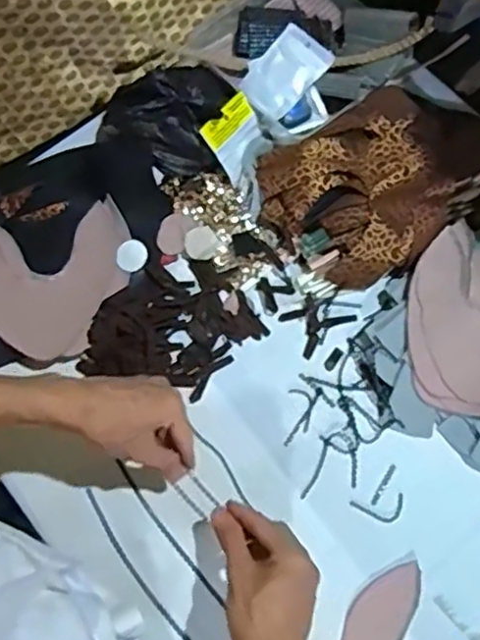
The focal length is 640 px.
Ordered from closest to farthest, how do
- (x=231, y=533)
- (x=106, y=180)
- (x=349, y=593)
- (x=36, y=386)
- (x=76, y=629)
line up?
(x=76, y=629) < (x=36, y=386) < (x=231, y=533) < (x=349, y=593) < (x=106, y=180)

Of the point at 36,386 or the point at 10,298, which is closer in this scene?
the point at 36,386

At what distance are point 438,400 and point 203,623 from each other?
31.2 centimetres

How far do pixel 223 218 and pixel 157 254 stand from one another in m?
0.08

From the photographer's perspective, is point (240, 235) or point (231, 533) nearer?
point (231, 533)

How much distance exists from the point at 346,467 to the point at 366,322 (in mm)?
154

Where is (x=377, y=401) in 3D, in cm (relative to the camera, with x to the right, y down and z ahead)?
(14.2, 8.3, 69.2)

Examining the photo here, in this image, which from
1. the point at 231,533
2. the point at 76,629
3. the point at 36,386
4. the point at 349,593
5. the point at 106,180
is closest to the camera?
the point at 76,629

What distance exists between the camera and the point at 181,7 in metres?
0.75

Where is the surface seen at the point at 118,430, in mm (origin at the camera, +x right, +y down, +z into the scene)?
(-100, 89, 533)

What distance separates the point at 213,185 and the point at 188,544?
0.37 metres

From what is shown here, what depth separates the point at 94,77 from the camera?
774 millimetres

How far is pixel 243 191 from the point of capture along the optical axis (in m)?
0.71

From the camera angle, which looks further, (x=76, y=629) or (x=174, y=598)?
(x=174, y=598)

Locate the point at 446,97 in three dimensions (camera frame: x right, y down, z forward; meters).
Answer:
(0.262, -0.283, 0.802)

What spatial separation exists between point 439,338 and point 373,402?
9.5 centimetres

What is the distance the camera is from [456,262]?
2.224 ft

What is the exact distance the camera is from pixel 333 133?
69.3cm

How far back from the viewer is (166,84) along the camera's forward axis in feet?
2.26

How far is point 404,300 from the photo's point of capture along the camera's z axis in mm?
690

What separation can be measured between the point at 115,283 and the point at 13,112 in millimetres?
253

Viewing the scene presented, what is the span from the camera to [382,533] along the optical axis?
0.66 metres

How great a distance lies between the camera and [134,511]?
65.5 centimetres
